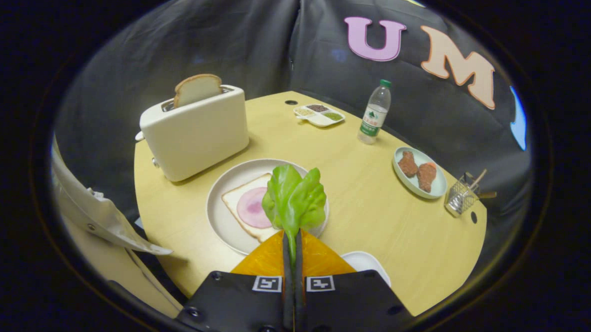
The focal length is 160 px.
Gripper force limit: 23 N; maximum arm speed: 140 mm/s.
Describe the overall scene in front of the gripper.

A gripper holds a piece of leafy lettuce over a plate with a slice of bread topped with a round pink slice. Around it on a light wooden table are a toaster, a bottle, a plate of brown pieces of food and a small wire basket. Dark fabric hangs behind the table, with large decorative letters on it.

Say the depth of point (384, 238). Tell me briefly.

25.1 cm.

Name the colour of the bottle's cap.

The bottle's cap is green.

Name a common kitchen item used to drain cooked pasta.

A colander.

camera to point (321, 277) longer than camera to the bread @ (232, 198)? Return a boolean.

False

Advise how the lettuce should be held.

Gently by the stem, without crushing it.

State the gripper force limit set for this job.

23 N

